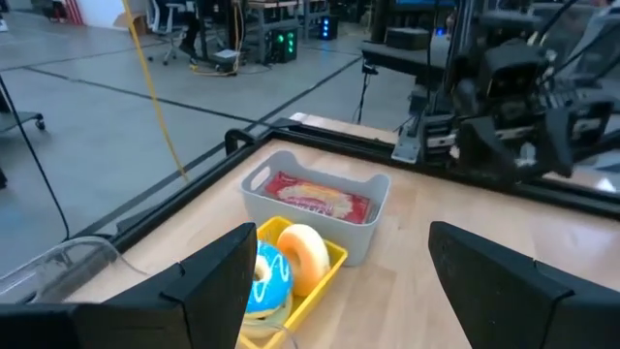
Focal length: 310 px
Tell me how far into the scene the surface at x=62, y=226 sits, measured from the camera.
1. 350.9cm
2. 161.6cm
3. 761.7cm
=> 2
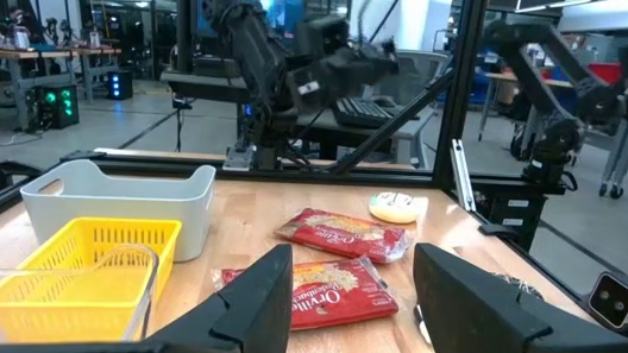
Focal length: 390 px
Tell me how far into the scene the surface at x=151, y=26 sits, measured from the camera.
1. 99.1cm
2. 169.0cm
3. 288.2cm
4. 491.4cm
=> 4
